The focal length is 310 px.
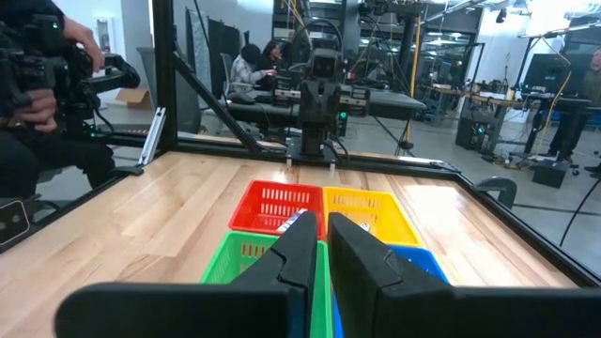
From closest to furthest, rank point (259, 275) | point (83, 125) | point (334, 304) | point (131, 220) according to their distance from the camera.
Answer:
point (259, 275) < point (334, 304) < point (131, 220) < point (83, 125)

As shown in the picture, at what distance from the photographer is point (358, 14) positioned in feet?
4.01

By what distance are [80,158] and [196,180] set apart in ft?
1.22

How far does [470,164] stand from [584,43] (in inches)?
73.08

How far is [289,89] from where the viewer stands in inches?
22.52

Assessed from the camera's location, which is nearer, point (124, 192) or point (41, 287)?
point (41, 287)

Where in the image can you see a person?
[38, 94]

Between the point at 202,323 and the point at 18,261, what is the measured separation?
1.452ft

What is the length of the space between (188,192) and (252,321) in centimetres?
55.6

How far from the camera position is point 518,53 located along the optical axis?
4.06 m

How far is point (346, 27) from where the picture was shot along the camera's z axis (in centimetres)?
121.4

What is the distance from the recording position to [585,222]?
258.5 cm

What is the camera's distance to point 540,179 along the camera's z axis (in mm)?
3491

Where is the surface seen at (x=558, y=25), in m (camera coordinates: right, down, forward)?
(3.147, -1.771, 3.653)

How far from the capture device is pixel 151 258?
0.37m

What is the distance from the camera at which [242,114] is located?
1.11 meters

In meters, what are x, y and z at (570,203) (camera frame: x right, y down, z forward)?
(2.644, 0.306, 2.927)

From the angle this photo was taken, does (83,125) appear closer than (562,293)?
No
